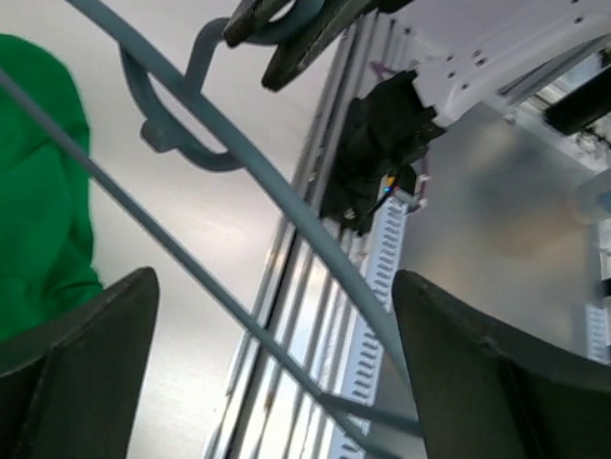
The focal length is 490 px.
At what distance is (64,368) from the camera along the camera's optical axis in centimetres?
8.2

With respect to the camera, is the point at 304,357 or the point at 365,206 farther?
the point at 365,206

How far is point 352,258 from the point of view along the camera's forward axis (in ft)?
1.925

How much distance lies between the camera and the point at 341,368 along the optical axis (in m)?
0.531

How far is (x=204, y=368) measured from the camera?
0.466 meters

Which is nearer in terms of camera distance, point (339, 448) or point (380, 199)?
point (339, 448)

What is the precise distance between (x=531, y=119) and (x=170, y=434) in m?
0.787

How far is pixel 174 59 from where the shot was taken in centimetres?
58.0

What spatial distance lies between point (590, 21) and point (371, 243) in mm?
318

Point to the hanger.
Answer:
(209, 194)

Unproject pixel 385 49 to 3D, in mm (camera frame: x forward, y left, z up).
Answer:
(768, -126, 285)

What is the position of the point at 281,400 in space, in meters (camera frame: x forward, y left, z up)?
(0.489, 0.024, -0.171)

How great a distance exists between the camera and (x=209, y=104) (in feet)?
0.545

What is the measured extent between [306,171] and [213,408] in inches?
11.71

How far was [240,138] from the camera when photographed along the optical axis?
16.5cm

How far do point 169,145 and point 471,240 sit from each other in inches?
23.20

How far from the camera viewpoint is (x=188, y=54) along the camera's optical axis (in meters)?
0.592
